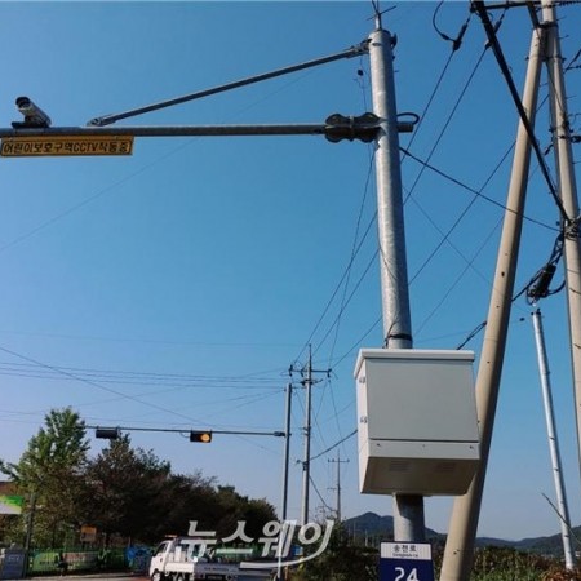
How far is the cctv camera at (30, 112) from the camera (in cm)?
622.3
